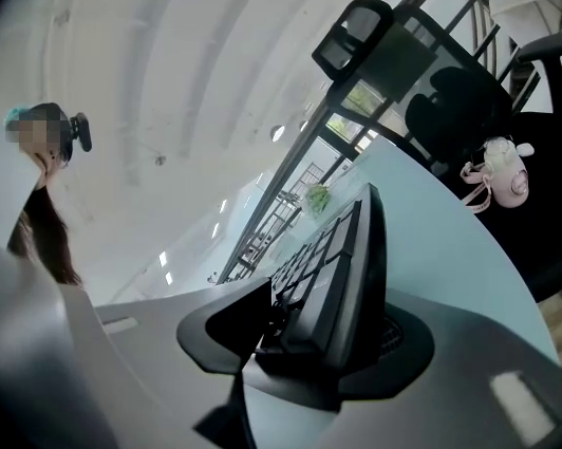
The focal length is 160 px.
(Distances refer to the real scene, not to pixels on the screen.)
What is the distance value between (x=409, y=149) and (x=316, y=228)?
44.5cm

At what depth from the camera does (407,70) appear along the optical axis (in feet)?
0.878

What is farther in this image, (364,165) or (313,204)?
(313,204)

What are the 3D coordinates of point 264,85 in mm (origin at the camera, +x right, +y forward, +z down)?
(-540, 3196, -3515)

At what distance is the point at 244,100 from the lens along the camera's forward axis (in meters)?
3.195

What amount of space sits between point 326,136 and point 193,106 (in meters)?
3.098

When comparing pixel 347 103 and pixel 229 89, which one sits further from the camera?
pixel 229 89

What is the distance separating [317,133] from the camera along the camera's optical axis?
2.141 feet

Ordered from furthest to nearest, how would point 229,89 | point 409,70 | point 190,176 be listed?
point 190,176, point 229,89, point 409,70

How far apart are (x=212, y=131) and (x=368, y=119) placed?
3749 mm

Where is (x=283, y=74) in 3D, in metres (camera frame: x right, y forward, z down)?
(-0.068, 3.230, -4.025)

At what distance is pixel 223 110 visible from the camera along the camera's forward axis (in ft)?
9.777

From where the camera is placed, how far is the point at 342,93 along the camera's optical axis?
426 mm

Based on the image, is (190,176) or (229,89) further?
(190,176)

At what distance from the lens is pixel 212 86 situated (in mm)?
2333

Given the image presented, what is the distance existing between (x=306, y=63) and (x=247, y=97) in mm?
2249

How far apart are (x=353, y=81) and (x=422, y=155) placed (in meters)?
0.368

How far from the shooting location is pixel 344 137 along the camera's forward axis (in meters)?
0.636

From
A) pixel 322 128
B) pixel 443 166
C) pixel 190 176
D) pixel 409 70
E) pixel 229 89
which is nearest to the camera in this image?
pixel 409 70

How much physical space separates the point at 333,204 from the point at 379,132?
12.38 inches

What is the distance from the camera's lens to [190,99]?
7.289ft

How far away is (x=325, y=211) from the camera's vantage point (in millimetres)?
489

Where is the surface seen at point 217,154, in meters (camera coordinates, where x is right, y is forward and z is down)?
(-1.677, 3.763, -1.733)
